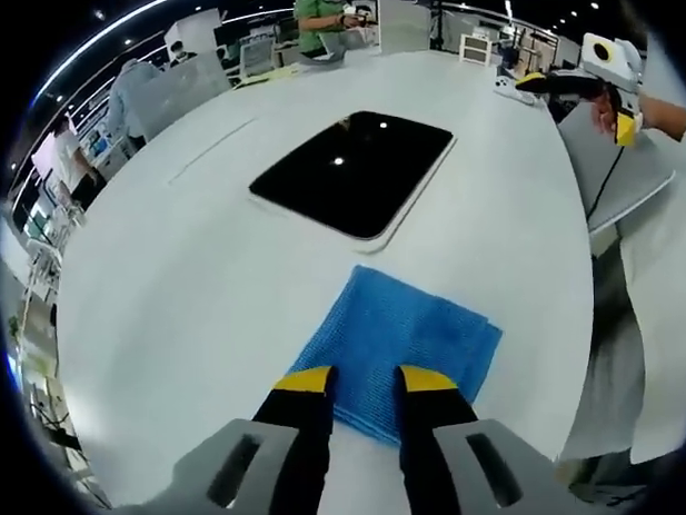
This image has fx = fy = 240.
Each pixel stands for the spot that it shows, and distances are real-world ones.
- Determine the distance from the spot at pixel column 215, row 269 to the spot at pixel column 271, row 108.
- 40.7 centimeters.
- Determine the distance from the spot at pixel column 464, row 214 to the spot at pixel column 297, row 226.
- 15.1 centimeters.
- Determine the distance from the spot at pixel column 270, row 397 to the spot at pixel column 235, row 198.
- 22.8 centimeters.
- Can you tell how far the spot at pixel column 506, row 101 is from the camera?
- 39.7 centimeters.
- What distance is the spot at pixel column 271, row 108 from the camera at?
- 42.1 centimeters.
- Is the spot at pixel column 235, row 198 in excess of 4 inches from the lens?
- Yep.
